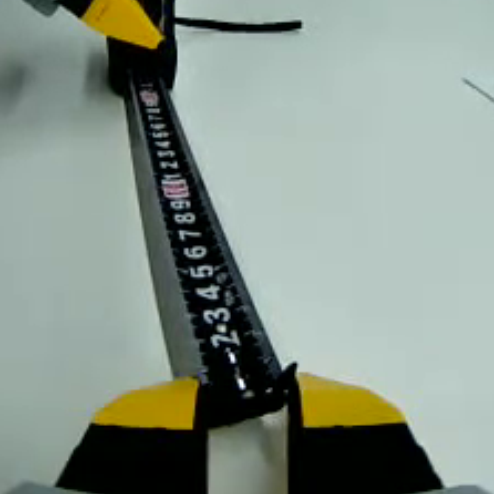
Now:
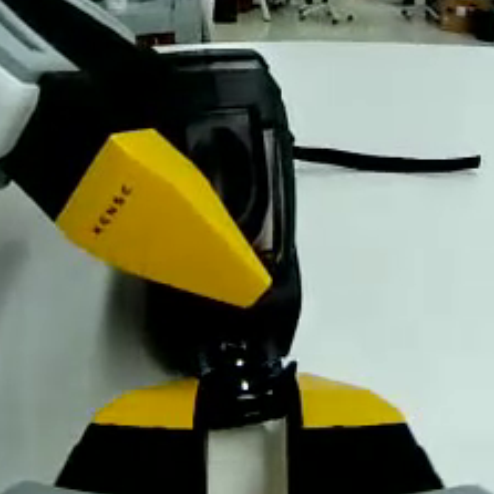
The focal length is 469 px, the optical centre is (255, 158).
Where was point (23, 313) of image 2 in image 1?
[37, 93]
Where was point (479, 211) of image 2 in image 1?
[293, 49]
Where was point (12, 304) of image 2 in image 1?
[30, 91]
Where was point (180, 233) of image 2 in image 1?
[124, 9]
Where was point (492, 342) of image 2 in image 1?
[281, 91]
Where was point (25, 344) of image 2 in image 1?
[41, 101]
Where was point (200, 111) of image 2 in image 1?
out of view
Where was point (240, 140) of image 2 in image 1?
out of view
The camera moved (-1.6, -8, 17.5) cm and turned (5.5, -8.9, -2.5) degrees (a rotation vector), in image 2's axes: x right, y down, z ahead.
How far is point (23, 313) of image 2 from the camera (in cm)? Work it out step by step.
Match in image 1: (37, 93)
Lens distortion: too large to triangulate
Depth ≈ 15.5 cm
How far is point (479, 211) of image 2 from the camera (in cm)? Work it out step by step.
Match in image 1: (293, 49)
Lens distortion: too large to triangulate
Depth ≈ 21.9 cm
